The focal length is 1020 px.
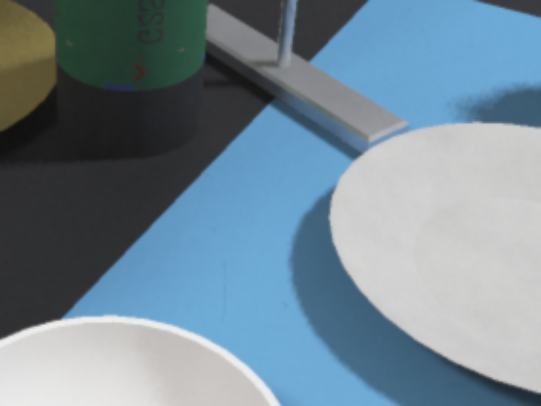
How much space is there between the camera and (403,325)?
15.77 inches

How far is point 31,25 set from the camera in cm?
57.3

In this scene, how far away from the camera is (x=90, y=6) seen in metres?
0.456

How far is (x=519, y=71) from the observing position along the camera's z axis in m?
0.607
